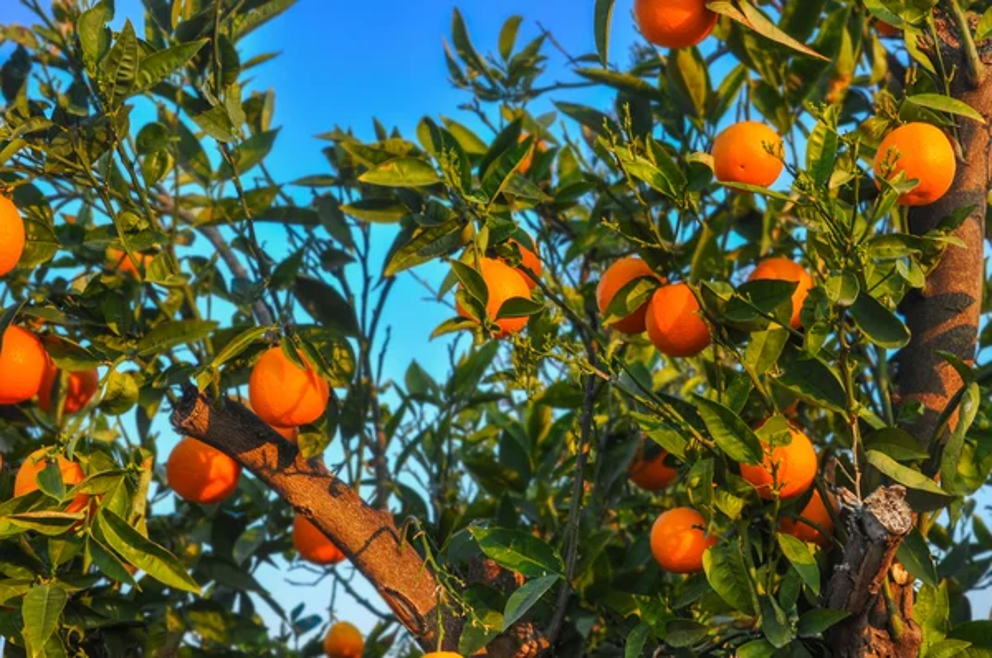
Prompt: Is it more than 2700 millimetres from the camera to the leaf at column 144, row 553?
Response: no

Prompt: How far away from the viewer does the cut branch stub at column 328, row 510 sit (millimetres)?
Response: 1515

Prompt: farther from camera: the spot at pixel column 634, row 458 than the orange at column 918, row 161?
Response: yes

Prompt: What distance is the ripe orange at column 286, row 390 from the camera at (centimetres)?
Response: 145.3

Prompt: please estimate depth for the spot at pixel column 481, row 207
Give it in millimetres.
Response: 1375

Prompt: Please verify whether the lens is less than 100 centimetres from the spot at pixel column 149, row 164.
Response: no

